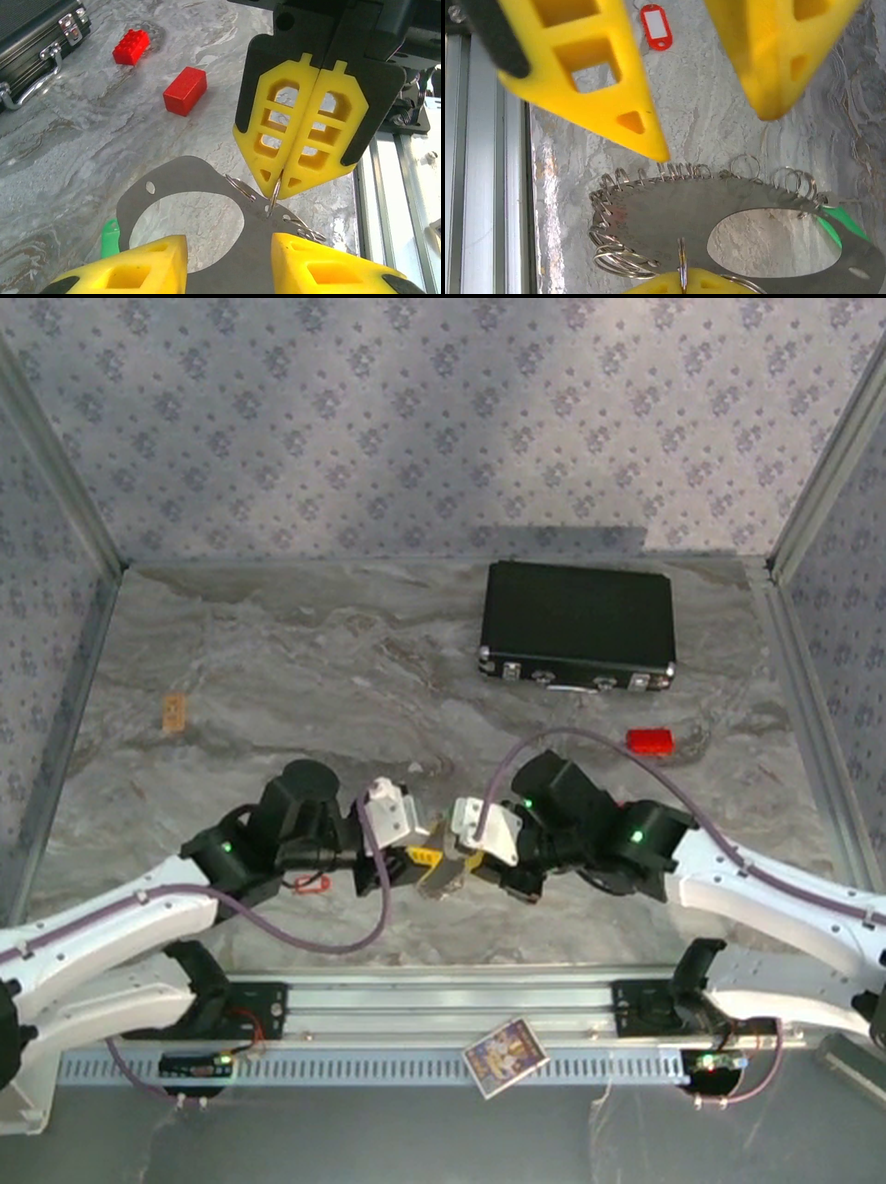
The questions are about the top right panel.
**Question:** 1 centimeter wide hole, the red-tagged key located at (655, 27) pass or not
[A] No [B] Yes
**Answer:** [A]

